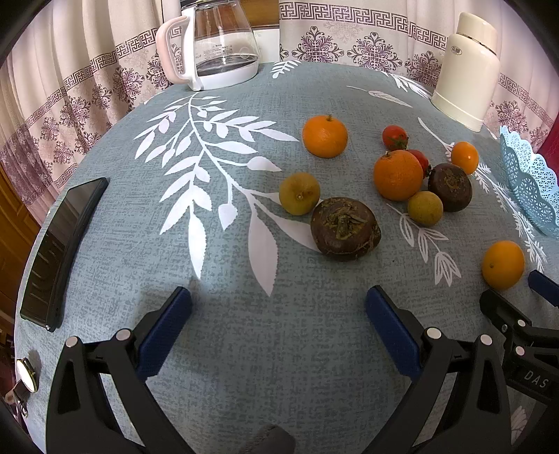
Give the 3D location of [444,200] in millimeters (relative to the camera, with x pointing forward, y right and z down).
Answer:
(134, 135, -23)

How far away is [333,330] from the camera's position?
0.10 metres

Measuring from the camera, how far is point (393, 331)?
0.242ft

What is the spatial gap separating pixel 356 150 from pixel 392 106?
156mm

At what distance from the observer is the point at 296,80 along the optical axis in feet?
1.00

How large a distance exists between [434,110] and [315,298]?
40.1cm

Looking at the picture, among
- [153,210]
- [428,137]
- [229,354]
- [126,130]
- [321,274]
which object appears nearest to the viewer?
[229,354]

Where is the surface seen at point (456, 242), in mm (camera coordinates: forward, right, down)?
(122, 137, 10)

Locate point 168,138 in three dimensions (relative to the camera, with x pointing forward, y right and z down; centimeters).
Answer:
(21.1, -12.7, -10.5)

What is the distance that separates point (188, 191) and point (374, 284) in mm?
148

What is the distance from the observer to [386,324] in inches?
3.18

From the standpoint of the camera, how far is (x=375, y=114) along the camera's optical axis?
22.9 cm

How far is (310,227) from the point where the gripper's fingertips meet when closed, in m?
0.04

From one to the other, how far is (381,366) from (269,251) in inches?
3.60

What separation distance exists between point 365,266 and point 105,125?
81.7 cm

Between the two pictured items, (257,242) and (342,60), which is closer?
(257,242)

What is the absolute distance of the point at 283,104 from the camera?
9.59 inches

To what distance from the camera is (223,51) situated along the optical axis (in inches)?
13.05

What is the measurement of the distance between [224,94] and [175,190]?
0.708ft

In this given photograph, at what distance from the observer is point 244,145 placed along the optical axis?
192 millimetres

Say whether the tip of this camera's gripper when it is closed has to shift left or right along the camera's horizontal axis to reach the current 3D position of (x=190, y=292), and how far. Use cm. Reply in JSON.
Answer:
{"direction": "left", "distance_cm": 5.0}

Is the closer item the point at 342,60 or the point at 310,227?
the point at 310,227

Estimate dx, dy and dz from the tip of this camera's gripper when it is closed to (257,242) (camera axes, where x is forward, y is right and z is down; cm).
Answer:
(0.0, -1.2, -2.6)

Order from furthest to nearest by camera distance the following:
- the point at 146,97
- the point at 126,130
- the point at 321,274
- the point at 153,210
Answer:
the point at 146,97 > the point at 126,130 > the point at 153,210 > the point at 321,274

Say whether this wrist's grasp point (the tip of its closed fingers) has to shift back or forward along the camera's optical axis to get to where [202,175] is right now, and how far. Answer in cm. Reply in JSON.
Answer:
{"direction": "forward", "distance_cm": 3.9}

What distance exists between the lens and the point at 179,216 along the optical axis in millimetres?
145

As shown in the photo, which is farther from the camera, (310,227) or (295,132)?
(295,132)
